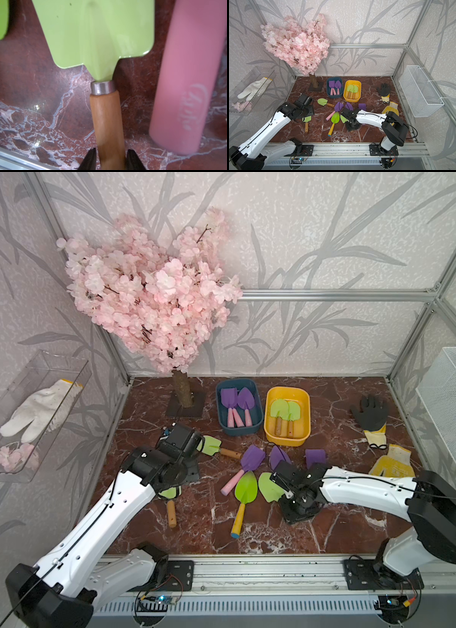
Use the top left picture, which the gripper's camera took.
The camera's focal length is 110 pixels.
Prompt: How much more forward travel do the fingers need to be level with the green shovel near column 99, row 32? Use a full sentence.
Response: Counting only the direction the gripper points, the green shovel near column 99, row 32 is ahead of the jaw tips by 0.016 meters.

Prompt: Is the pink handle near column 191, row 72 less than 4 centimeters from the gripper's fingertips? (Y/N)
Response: N

